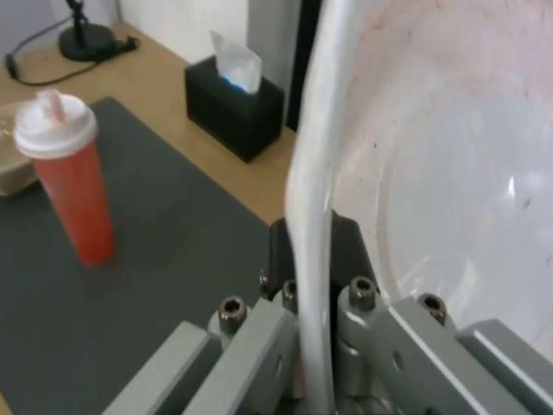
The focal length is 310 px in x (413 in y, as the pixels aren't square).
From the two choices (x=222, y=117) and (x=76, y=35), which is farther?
(x=76, y=35)

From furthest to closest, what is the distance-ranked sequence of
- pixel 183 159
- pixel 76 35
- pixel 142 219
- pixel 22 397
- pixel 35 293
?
pixel 76 35 → pixel 183 159 → pixel 142 219 → pixel 35 293 → pixel 22 397

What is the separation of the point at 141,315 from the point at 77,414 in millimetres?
117

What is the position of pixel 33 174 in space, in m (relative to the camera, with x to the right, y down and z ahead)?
(-0.435, -0.044, 0.558)

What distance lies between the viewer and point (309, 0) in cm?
76.8

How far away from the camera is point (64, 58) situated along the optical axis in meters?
0.855

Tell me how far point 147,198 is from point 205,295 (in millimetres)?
204

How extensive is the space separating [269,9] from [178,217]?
1.588 feet

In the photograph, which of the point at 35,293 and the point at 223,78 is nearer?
the point at 35,293

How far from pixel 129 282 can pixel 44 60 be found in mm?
646

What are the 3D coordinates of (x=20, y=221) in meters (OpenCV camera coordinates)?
(-0.434, 0.018, 0.526)

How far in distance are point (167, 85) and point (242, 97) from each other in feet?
0.879

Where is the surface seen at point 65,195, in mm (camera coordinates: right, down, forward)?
(-276, -12, 407)

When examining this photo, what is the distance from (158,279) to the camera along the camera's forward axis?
50.3 centimetres

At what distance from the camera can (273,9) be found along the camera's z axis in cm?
81.6

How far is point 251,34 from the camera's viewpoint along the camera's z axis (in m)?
0.789

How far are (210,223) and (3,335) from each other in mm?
315

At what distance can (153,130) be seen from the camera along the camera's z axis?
71.8 cm

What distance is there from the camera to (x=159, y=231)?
55.5cm

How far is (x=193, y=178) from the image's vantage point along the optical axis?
2.118 feet

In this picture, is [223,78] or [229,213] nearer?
[229,213]

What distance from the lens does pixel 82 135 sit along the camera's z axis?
39.0 centimetres

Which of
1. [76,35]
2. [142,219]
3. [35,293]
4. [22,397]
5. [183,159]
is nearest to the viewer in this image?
[22,397]
